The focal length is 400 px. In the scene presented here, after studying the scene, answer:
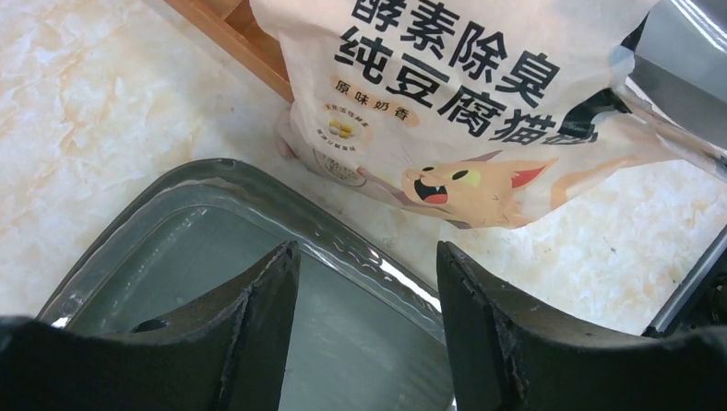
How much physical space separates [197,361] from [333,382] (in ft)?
1.084

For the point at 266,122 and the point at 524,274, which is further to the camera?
the point at 524,274

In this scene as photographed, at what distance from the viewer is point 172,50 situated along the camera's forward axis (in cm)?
36.1

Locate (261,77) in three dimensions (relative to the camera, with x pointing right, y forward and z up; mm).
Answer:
(-93, 364, 117)

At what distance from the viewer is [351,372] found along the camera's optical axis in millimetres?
366

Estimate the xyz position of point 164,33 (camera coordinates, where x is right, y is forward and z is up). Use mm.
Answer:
(-182, 361, 157)

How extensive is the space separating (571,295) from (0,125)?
552 mm

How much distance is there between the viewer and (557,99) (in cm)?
18.5

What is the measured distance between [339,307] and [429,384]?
4.47 inches

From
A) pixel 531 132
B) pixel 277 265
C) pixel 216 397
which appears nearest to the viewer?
pixel 216 397

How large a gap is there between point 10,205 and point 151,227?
18.6cm

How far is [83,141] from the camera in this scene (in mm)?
345

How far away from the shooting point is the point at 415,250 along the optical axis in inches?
15.24

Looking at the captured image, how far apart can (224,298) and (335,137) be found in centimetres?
18.8

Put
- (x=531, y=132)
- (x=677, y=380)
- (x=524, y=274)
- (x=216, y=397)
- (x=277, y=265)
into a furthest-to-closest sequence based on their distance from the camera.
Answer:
(x=524, y=274) → (x=531, y=132) → (x=277, y=265) → (x=216, y=397) → (x=677, y=380)

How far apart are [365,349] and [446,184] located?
0.614 feet

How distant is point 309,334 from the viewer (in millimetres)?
363

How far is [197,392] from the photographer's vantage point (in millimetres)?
63

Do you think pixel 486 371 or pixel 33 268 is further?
pixel 33 268

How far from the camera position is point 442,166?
25.2cm

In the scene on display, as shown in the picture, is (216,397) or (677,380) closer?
(677,380)

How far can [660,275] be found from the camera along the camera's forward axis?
0.430 m

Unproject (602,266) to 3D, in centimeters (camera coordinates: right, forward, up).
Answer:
(25.5, 41.9, -6.5)
